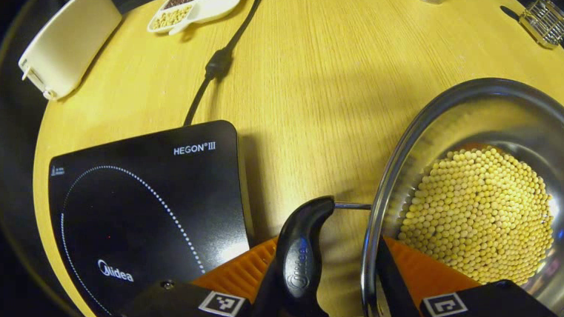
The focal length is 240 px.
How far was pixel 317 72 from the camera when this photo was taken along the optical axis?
223mm

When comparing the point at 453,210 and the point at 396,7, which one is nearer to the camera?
the point at 453,210

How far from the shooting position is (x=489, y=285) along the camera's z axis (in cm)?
5.2

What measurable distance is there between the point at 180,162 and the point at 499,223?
0.861ft

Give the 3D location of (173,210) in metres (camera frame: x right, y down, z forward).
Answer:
(-0.076, 0.041, 0.148)

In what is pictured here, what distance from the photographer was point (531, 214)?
0.412 feet

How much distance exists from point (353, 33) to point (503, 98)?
190 mm

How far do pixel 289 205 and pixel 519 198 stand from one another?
0.702ft

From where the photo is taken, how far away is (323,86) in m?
0.216

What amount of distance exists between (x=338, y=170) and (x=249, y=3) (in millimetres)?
314

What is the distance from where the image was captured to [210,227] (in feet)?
0.463

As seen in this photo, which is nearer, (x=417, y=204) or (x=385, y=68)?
(x=417, y=204)

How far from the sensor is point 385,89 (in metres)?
0.207

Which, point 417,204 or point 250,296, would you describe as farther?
point 417,204

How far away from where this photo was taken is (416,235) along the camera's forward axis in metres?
0.150

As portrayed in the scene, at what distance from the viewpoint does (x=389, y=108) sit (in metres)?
0.199

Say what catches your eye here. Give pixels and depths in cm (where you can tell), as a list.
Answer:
- round wooden table [336,64]: 22.3 cm
- divided dish [198,4]: 28.8 cm
- wire basket [547,20]
- pot [491,198]: 14.2 cm
- induction cooktop [150,206]: 15.2 cm

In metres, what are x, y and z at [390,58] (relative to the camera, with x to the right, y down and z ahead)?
(0.114, -0.124, 0.217)
